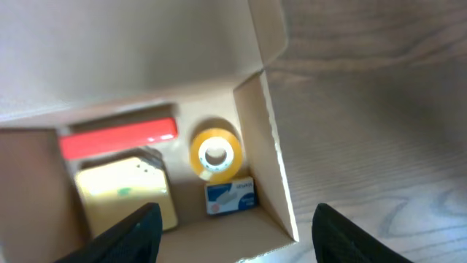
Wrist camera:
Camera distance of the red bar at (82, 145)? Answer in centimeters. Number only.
20.9
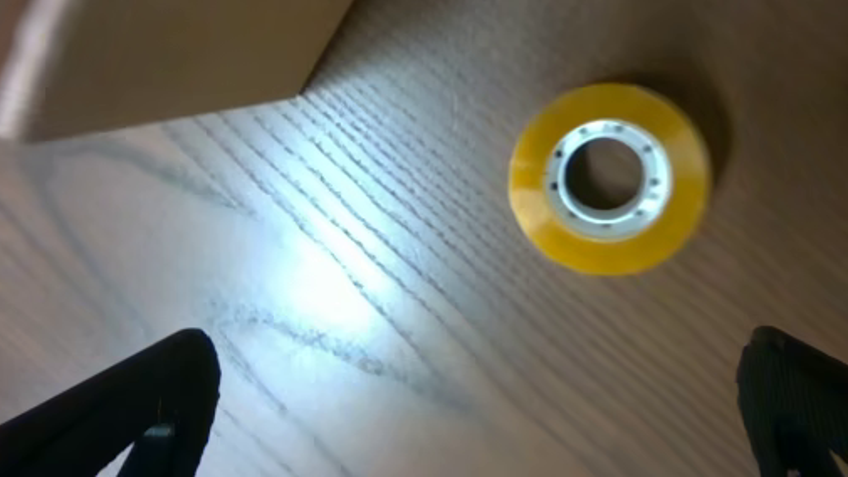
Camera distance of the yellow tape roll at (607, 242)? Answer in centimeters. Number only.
16.1
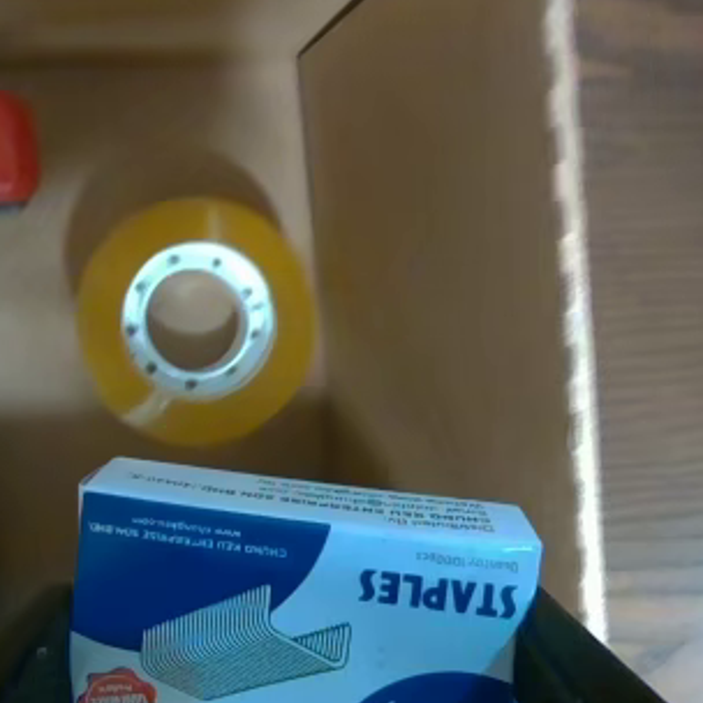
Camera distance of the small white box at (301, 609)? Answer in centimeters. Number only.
8.3
